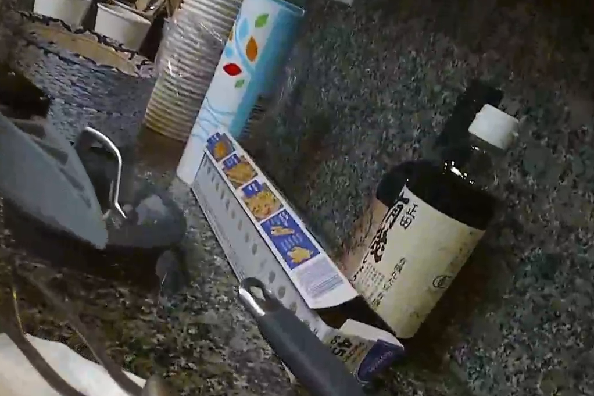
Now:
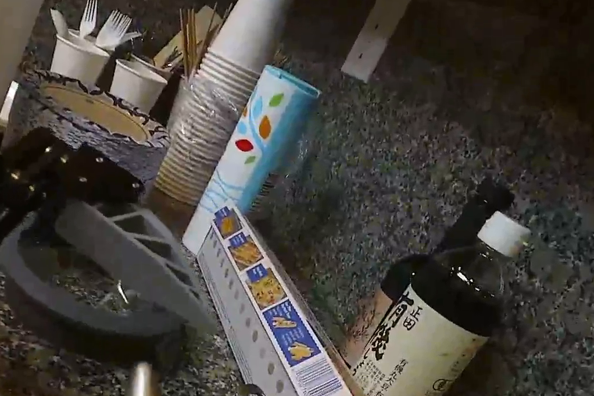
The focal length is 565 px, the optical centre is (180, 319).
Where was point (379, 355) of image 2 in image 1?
[378, 257]
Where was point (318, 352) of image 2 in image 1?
[317, 253]
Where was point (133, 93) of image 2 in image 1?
[117, 31]
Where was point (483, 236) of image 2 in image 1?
[475, 129]
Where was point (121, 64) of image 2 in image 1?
[103, 7]
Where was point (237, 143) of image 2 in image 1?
[224, 68]
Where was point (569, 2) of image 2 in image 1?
out of view
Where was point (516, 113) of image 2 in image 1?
[501, 18]
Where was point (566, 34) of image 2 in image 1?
out of view
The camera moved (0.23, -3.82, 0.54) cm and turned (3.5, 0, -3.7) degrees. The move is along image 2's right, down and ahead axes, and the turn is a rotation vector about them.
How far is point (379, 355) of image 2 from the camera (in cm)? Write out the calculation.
In image 1: (378, 257)
Lens distortion: small
Without the rotation = (378, 257) rotated by (-3.5, 0, 3.7) degrees = (380, 305)
Disparity in y = 305 - 355 = -50 px
Pixels from centre = 305 - 319 = -14 px
Depth = (focal length · move down - pixels from centre · move ahead) / disparity = (565 · (-3.82) - (-14) · 0.54) / (-50) = (-2158.3 - (-7.56)) / (-50) = -2150.74 / (-50) = 43.0 cm
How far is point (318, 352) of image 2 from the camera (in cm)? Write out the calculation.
In image 1: (317, 253)
Lens distortion: small
Without the rotation = (317, 253) rotated by (-3.5, 0, 3.7) degrees = (319, 297)
Disparity in y = 297 - 352 = -55 px
Pixels from centre = 297 - 319 = -22 px
Depth = (focal length · move down - pixels from centre · move ahead) / disparity = (565 · (-3.82) - (-22) · 0.54) / (-55) = (-2158.3 - (-11.88)) / (-55) = -2146.42 / (-55) = 39.0 cm
